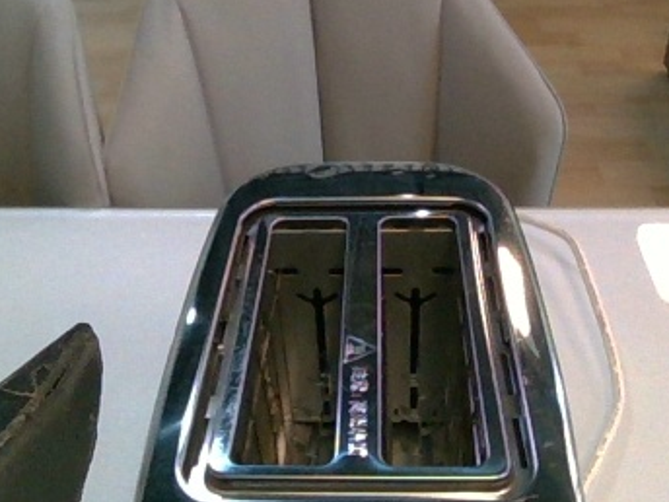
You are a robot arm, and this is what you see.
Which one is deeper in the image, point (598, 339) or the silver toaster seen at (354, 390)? Point (598, 339)
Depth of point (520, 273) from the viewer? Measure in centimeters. 34.3 centimeters
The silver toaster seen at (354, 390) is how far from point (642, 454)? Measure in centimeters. 28.1 centimeters
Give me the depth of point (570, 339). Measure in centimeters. 56.6 centimeters
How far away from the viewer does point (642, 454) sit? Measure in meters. 0.488 meters
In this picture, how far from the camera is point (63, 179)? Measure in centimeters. 77.1 centimeters
